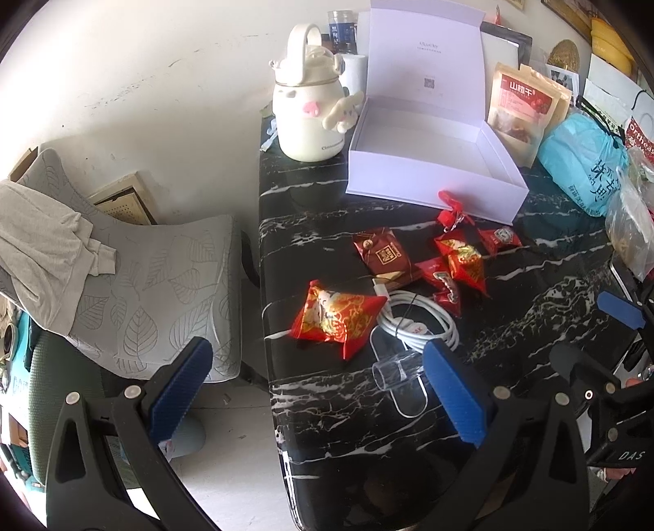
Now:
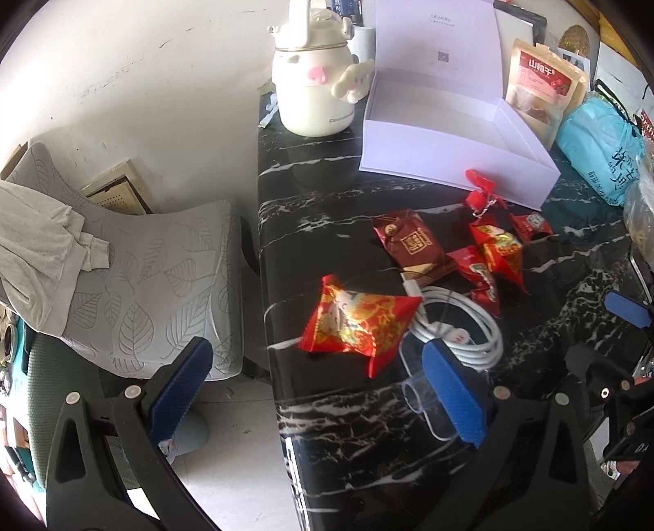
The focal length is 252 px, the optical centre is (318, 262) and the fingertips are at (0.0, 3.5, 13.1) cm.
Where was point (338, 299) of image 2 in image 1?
[320, 297]
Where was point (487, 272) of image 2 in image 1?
[449, 279]
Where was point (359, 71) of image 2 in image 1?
[348, 104]
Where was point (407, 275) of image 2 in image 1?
[378, 280]
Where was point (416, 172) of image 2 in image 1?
[395, 194]
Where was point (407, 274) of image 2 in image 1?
[378, 280]
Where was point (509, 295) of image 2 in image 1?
[474, 299]
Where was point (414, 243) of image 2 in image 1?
[387, 255]
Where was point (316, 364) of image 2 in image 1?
[303, 352]
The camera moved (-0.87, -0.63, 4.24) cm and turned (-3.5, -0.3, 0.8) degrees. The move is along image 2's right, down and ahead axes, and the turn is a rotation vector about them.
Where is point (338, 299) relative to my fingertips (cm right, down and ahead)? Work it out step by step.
Match in image 1: (320, 297)
Lens distortion: small
Corrected for the turn = (320, 297) rotated by (3.5, 0.3, -0.8) degrees = (322, 281)
Disparity in y = 281 − 299 = -18 px
Pixels from centre = 281 − 262 = 19 px
Depth = (focal length × move down − pixels from centre × move ahead) ÷ disparity = (252 × (-0.63) − 19 × 4.24) ÷ (-18) = (-158.76 − 80.56) ÷ (-18) = -239.32 ÷ (-18) = 13.3 cm
Right of the camera = (x − centre x) × depth ÷ focal length = (338 − 318) × 13.3 ÷ 252 = 1.1 cm
Down from the camera = (y − centre y) × depth ÷ focal length = (299 − 262) × 13.3 ÷ 252 = 2.0 cm
Offset = (right, down, depth) − fingertips = (1.1, 2.0, 13.3) − (0.0, 3.5, 13.1) = (1.1, -1.5, 0.2) cm
Between the fingers? maybe
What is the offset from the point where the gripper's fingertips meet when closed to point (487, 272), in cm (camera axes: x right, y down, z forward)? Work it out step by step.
Match in image 1: (449, 279)
Lens distortion: too large to triangulate
Depth ≈ 15.1 cm
Right of the camera ≈ 12.1 cm
Down from the camera ≈ 0.7 cm
Offset = (right, down, depth) − fingertips = (12.1, 0.7, 15.1) − (0.0, 3.5, 13.1) = (12.1, -2.8, 2.0) cm
Between the fingers? no
